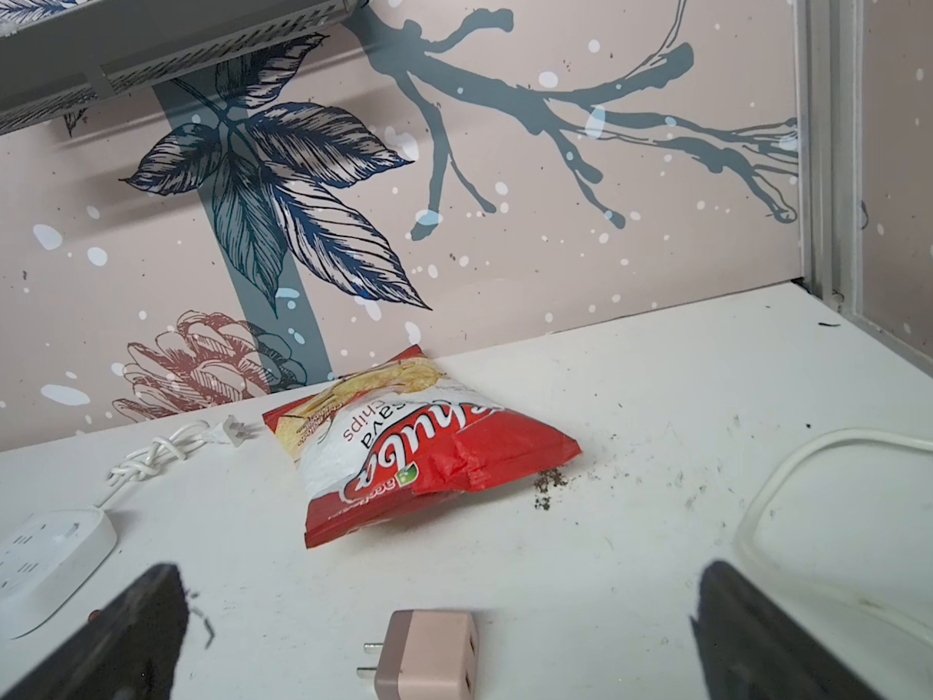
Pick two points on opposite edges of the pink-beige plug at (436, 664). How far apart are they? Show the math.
Actual span ≈ 5.1 cm
Edge pixels: (376, 664), (477, 664)
Span in pixels = 477 - 376 = 101 px
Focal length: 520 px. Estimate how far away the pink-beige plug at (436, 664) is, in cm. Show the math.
Depth = focal length × actual span / span in pixels = 520 × 5.1 / 101 = 26.3 cm
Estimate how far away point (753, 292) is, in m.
0.54
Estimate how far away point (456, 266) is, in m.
0.60
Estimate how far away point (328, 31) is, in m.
0.54
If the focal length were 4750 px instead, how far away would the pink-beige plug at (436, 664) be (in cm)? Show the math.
Depth = focal length × actual span / span in pixels = 4750 × 5.1 / 101 = 239.9 cm
